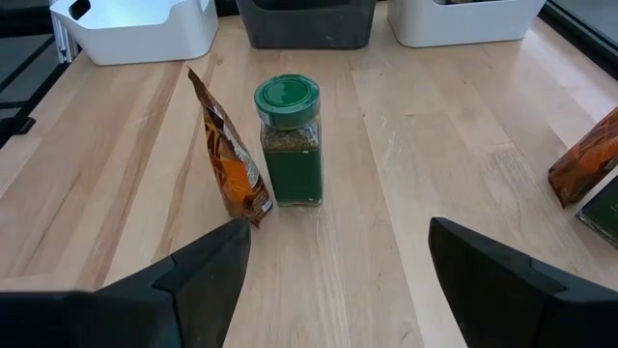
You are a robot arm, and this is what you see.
To come in line with the gripper, the green-lidded jar has to travel across the image to the right.
The gripper is, relative to the orange-brown packet in this image, on the right.
